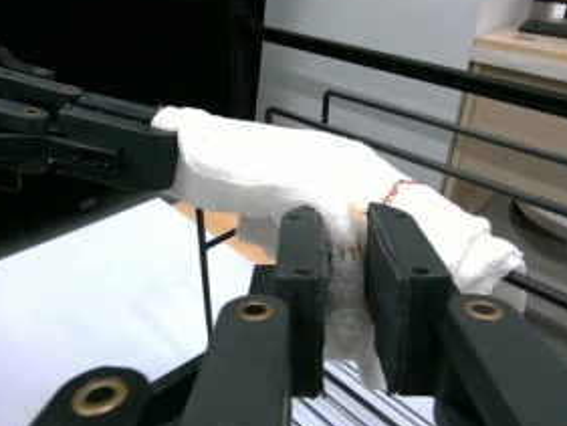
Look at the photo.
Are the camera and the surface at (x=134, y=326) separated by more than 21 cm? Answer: yes
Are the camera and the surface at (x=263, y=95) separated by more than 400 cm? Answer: no
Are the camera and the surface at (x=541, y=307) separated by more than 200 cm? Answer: no
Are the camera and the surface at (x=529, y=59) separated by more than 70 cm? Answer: yes
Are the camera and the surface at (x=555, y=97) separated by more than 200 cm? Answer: no
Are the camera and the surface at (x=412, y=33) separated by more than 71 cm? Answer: yes
